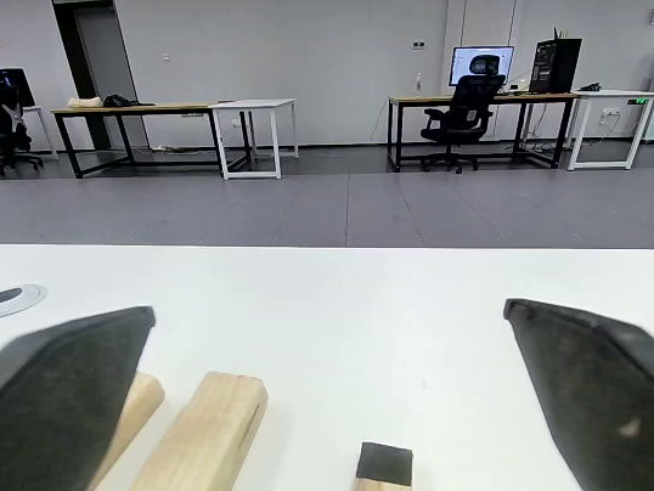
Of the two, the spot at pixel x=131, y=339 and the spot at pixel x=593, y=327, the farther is the spot at pixel x=131, y=339.
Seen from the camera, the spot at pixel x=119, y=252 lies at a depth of 467 mm.
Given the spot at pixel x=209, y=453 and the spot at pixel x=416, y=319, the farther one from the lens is the spot at pixel x=416, y=319.
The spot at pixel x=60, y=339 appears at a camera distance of 64 mm.
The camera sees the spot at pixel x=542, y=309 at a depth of 79 mm.
